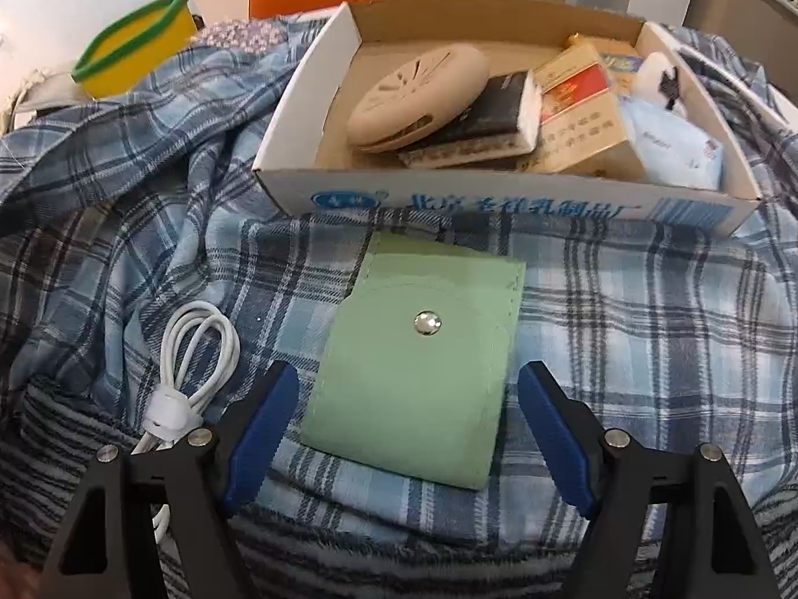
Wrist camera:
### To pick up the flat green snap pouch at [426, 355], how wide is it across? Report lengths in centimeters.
approximately 7.4 cm

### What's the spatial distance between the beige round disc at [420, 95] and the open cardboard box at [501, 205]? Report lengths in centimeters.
approximately 5.9 cm

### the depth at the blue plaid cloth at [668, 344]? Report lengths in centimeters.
approximately 12.3 cm

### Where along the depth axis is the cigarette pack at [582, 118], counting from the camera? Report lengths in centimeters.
approximately 12.6 cm

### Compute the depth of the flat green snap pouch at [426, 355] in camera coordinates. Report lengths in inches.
approximately 5.2 in

